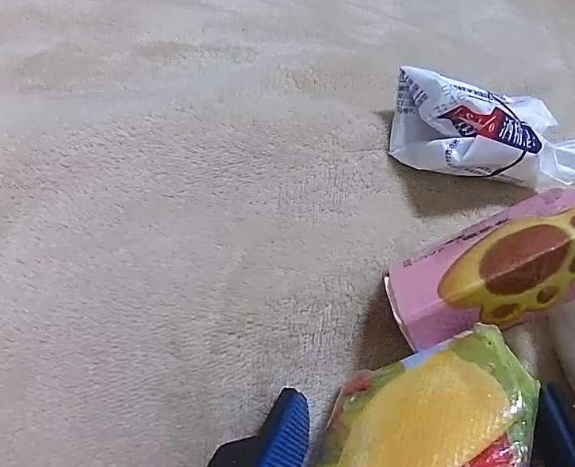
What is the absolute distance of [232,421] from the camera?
0.349 ft

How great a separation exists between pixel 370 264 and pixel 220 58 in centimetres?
11.0

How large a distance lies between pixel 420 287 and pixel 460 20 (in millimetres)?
276

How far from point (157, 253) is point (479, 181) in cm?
13.6

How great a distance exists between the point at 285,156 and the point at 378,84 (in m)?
0.072

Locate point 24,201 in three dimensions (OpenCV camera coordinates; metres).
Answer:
(-0.078, -0.011, 0.128)

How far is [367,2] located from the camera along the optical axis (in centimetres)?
28.5

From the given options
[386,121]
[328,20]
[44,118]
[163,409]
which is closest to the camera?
[163,409]

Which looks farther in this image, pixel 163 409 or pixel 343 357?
pixel 343 357

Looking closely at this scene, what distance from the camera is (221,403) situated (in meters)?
0.108

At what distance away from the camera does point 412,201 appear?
173mm

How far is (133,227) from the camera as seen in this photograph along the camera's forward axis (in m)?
0.132

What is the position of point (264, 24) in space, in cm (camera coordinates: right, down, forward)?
(-1.6, -10.0, 22.4)

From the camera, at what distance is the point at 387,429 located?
3.72 inches

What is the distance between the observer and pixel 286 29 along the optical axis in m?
0.225

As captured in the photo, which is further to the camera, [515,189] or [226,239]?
[515,189]

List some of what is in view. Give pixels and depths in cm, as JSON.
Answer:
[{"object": "crinkly yellow-red-green foil snack wrapper", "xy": [423, 463], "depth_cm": 8.6}]

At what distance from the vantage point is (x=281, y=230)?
0.472 feet
